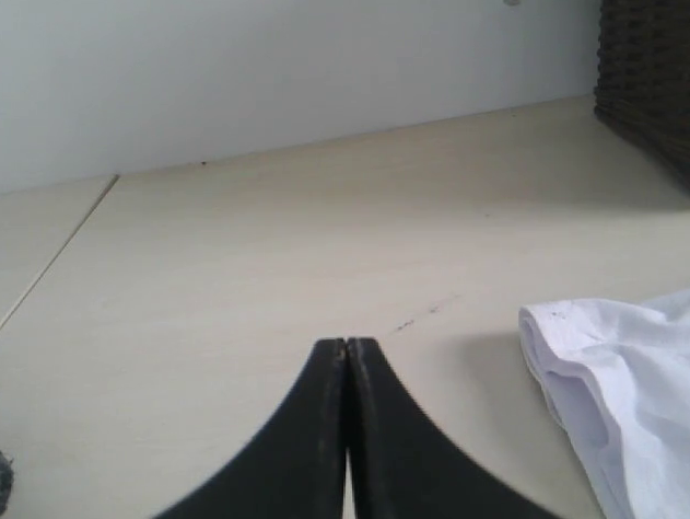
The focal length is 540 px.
The surface at [509, 473] has a depth from the camera of 276 mm.
Looking at the surface at [635, 14] and the surface at [202, 337], the camera sits closer to the surface at [202, 337].
The surface at [280, 342] sits 385 mm from the camera.
The camera depth at the surface at [334, 325] is 389 mm.
Measured from the camera, the surface at [689, 451] is 263 mm away.
The surface at [231, 202] sits 576 mm from the camera.
Measured point to point, the surface at [635, 14] and the surface at [280, 342] are 418 mm apart.
